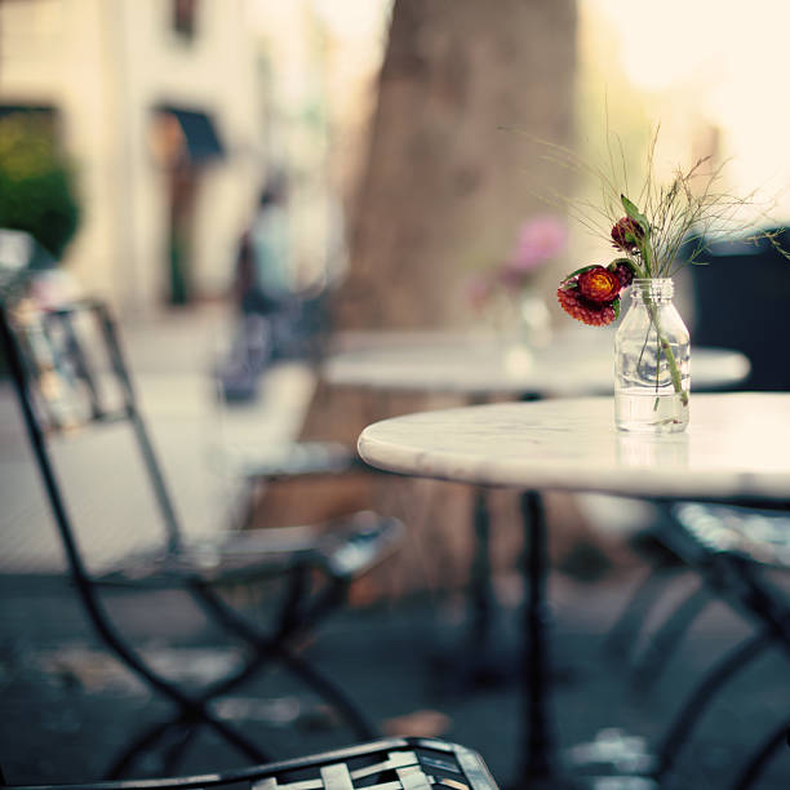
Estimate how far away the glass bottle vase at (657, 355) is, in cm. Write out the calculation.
Opposite edges: (652, 278), (652, 433)
Actual size ≈ 13.6 cm
Apparent size = 433 − 278 = 155 px
Focal length ≈ 2320 px
Distance = focal length × actual size / apparent size = 2320 × 13.6 / 155 = 203.6 cm
